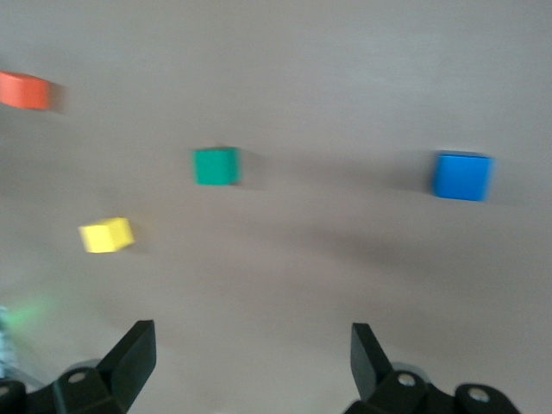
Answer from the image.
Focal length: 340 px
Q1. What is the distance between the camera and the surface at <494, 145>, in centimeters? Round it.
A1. About 39 cm.

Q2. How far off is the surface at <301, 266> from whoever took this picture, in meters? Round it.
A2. About 0.51 m.

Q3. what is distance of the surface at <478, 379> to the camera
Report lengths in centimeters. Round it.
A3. Estimated at 47 cm.

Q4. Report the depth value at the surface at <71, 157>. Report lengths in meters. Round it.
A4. Estimated at 0.61 m.

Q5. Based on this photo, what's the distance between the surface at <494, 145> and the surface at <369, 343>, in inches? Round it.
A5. The distance is about 14 in.

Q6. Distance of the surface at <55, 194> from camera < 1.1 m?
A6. Yep.

